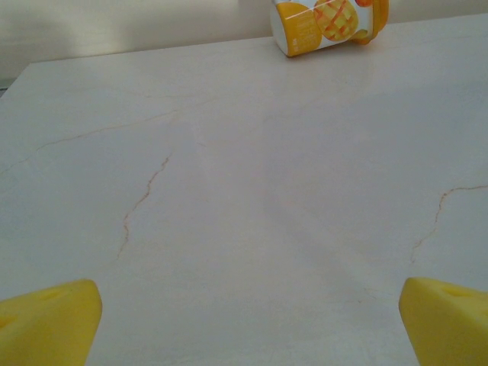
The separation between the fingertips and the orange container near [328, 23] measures 323 millimeters.
